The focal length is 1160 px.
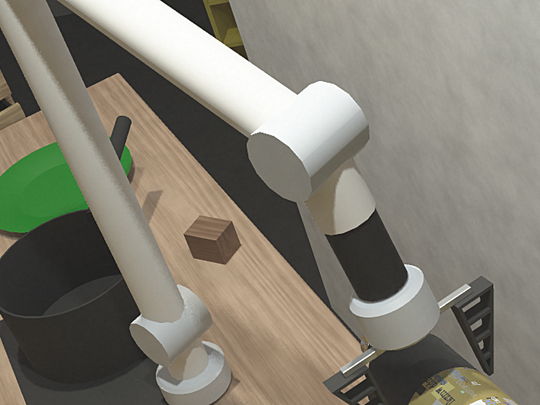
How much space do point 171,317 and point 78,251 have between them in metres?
0.314

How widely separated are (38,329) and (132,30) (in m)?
0.556

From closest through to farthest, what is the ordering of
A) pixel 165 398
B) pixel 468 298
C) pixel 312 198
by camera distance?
pixel 312 198, pixel 468 298, pixel 165 398

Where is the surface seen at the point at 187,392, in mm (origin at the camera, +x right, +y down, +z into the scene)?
(-92, 213, 1300)

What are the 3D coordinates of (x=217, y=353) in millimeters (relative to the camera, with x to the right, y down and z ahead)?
(-60, 173, 1332)

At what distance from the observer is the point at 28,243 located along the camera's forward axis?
149.2 cm

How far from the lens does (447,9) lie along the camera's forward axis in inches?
49.65

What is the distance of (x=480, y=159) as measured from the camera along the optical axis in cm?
137.7

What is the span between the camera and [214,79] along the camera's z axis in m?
0.873

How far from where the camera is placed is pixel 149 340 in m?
1.269

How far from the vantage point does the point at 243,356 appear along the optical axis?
4.495 ft

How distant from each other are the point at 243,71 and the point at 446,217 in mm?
764

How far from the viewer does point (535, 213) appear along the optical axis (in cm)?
130.9

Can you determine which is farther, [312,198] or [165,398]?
[165,398]

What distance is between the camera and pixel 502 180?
1349mm

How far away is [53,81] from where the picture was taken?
3.561 ft

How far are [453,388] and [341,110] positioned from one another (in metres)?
0.256

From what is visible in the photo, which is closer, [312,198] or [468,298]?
[312,198]

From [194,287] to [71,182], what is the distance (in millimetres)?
369

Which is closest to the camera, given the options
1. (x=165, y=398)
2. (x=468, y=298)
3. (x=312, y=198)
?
(x=312, y=198)

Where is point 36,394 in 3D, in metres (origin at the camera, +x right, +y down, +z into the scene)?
(-0.285, 0.234, 1.417)

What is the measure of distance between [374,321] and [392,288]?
0.097 ft
